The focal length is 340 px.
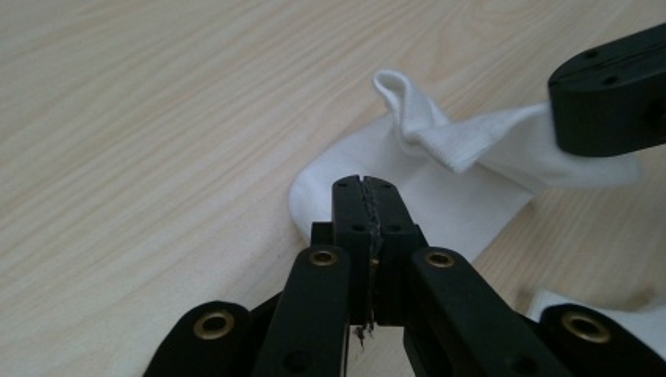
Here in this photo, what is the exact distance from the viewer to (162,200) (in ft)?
0.502

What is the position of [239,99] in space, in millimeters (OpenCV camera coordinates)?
(-51, -49, 187)

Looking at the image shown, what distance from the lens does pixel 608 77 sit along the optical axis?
0.082m

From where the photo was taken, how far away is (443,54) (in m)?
0.218

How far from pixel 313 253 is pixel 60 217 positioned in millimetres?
135

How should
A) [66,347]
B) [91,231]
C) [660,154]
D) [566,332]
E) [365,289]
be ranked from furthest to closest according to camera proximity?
[660,154] → [91,231] → [66,347] → [365,289] → [566,332]

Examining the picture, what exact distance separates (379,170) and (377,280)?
0.094m

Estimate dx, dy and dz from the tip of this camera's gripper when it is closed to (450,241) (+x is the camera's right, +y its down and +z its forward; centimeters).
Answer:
(4.1, 1.5, 3.3)

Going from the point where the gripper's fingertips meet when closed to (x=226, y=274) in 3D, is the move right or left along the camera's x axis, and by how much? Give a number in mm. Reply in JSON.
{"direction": "left", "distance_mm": 53}

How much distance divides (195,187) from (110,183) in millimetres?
39

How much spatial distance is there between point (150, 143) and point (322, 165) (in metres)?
0.086

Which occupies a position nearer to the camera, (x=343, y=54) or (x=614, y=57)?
(x=614, y=57)

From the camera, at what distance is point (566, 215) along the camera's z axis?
0.162 m

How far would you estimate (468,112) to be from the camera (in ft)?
0.634

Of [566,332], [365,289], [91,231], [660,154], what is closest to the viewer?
[566,332]

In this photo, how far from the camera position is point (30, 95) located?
0.587ft

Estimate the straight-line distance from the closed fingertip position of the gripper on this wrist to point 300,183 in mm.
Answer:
50

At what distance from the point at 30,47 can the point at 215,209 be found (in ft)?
0.523

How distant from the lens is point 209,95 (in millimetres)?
187

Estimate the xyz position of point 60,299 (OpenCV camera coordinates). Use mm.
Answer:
(-104, 42, 129)

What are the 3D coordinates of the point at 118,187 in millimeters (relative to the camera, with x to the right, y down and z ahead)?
(-98, -1, 154)

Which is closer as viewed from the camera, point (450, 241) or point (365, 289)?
point (365, 289)

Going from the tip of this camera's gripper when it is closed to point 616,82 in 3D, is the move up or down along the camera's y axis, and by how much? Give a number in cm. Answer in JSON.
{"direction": "up", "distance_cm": 3.2}

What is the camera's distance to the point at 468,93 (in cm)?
20.1

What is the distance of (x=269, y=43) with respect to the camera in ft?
0.701

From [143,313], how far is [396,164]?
0.411ft

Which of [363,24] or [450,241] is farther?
[363,24]
